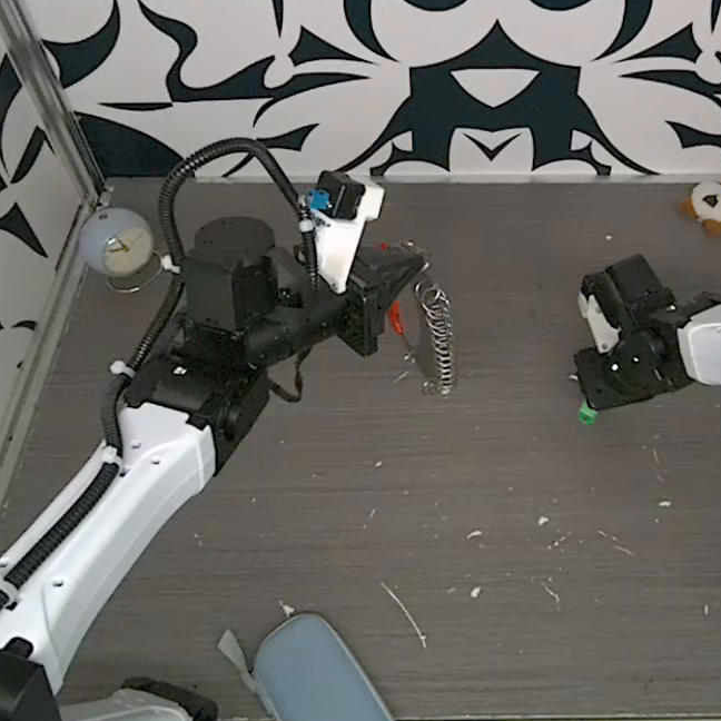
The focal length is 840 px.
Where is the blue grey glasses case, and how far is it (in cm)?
(315, 681), 78.1 cm
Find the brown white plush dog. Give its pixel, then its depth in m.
(715, 207), 1.183 m
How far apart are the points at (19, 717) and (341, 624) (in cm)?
47.1
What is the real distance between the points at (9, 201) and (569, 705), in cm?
89.2
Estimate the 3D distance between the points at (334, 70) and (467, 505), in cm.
59.5
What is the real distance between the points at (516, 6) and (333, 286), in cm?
54.9
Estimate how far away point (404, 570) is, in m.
0.882
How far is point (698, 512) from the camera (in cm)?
91.4
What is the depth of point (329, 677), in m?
0.786
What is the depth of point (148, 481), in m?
0.517
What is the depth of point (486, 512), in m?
0.921
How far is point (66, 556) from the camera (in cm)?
46.3
